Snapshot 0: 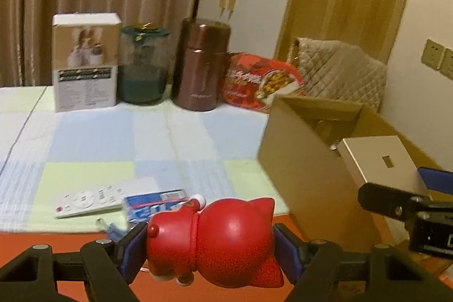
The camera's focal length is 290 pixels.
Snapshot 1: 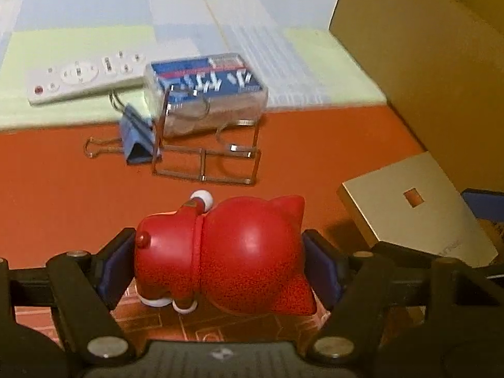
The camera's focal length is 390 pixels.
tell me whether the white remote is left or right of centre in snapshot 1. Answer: left
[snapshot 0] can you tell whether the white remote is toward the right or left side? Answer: left
